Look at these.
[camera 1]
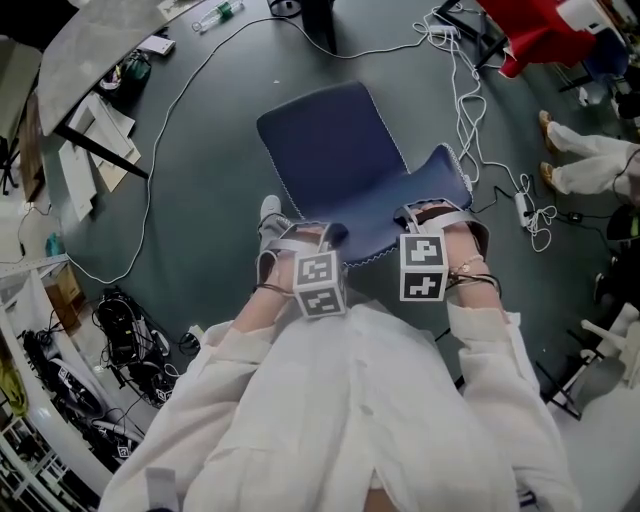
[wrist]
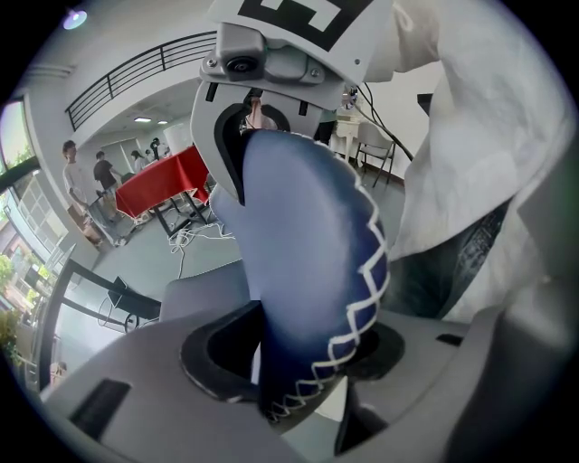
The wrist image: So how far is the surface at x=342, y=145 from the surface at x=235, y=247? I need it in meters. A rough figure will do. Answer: around 2.5 meters
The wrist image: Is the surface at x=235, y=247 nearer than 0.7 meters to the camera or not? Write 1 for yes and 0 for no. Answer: 0
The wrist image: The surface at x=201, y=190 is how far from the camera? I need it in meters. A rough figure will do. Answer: around 1.0 meters
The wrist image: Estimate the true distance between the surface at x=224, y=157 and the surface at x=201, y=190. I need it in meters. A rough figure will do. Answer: around 1.1 meters
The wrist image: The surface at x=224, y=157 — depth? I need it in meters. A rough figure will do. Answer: around 0.1 meters
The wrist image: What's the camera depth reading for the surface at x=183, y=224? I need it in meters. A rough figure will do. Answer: around 1.3 meters
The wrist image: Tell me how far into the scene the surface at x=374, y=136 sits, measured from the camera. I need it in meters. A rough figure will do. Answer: around 1.3 meters
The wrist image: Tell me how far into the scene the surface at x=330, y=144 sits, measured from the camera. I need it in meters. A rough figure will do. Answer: around 2.4 meters
